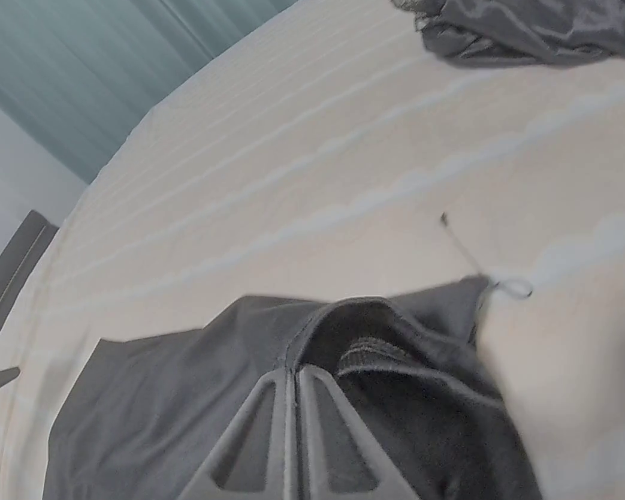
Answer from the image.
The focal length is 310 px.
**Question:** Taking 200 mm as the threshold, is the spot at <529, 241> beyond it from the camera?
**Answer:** nope

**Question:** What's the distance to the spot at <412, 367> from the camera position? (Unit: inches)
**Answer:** ~4.3 in

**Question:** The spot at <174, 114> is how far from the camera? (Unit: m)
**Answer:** ~0.773 m

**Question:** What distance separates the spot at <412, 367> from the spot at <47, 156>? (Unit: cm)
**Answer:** ~281.4 cm

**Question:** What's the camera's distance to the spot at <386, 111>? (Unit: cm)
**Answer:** ~23.2 cm

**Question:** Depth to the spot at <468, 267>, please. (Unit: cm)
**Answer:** ~13.6 cm

